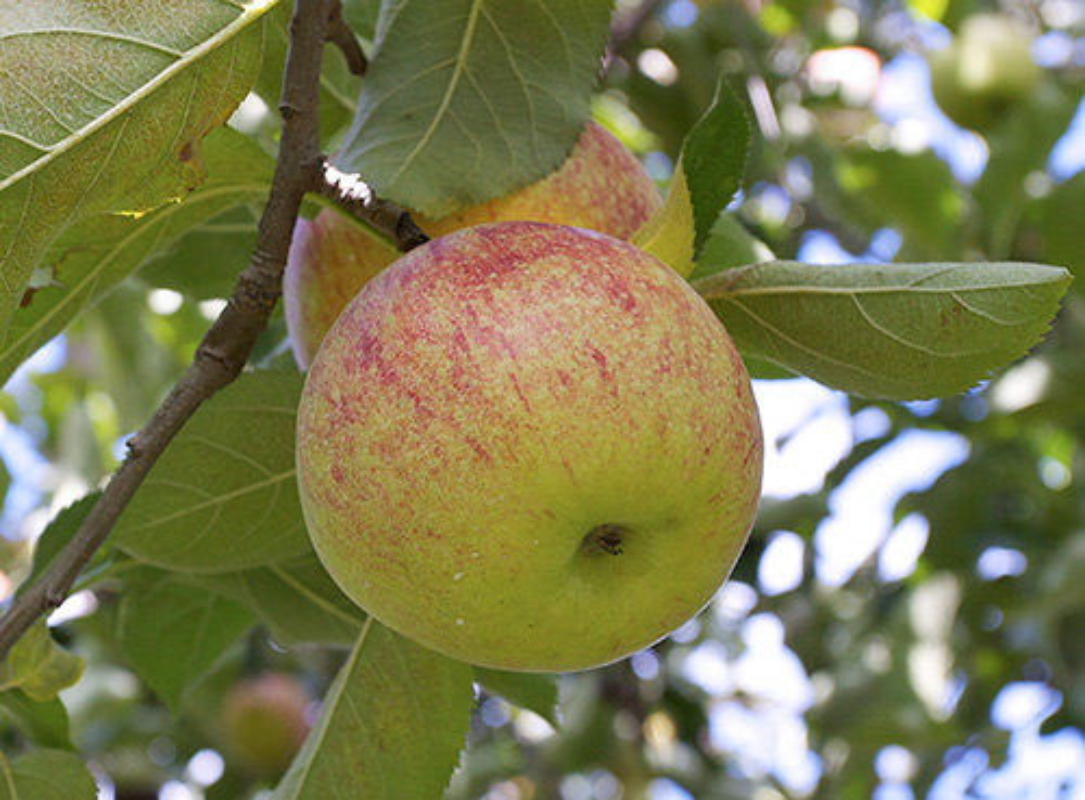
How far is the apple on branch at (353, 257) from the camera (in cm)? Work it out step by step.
Edges: (284, 309), (642, 164)
True size ≈ 7.3 cm
Size in the image = √((642 − 284)² + (309 − 164)²) = 386 px
Focal length ≈ 1940 px
Distance from the camera = focal length × true size ÷ size in the image = 1940 × 7.3 ÷ 386 = 36.7 cm
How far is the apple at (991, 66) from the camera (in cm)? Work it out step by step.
Edges: (942, 111), (1027, 27)
True size ≈ 17.0 cm
Size in the image = √((1027 − 942)² + (111 − 27)²) = 120 px
Distance from the camera = focal length × true size ÷ size in the image = 1940 × 17.0 ÷ 120 = 274.8 cm
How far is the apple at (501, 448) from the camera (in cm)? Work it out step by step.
Edges: (293, 448), (764, 448)
True size ≈ 7.4 cm
Size in the image = 764 − 293 = 471 px
Distance from the camera = focal length × true size ÷ size in the image = 1940 × 7.4 ÷ 471 = 30.5 cm
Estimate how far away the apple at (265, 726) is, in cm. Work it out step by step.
Edges: (266, 672), (266, 779)
True size ≈ 15.7 cm
Size in the image = 779 − 672 = 107 px
Distance from the camera = focal length × true size ÷ size in the image = 1940 × 15.7 ÷ 107 = 284.7 cm
